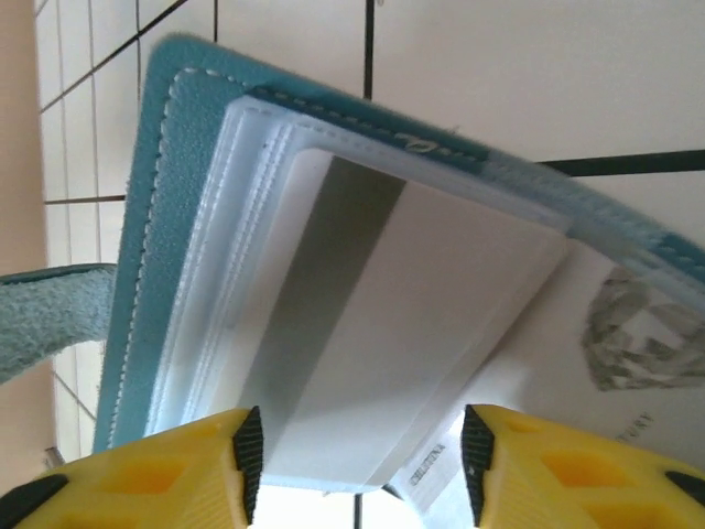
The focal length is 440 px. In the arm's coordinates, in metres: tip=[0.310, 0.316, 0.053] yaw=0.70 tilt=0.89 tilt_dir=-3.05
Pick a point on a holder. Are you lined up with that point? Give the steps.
Holder: pixel (142, 219)
Spot straight below the gripper: (427, 404)
Gap right in the image ≈ -0.011 m
Gap up in the image ≈ 0.044 m
Image right, in the arm's axes = (cos(yaw), sin(yaw)) = (cos(0.70), sin(0.70)) = (0.765, 0.644)
Image up, in the arm's axes = (-sin(yaw), cos(yaw)) = (-0.644, 0.765)
Move = gap right * image right + gap up * image up = -0.011 * (0.765, 0.644) + 0.044 * (-0.644, 0.765) = (-0.037, 0.027) m
Target = tip + move = (0.310, 0.316) + (-0.037, 0.027) = (0.273, 0.343) m
Distance to move = sqrt((-0.037)^2 + 0.027^2) = 0.046 m
Lined up (within 0.02 m)? 0.046 >= 0.02, so no
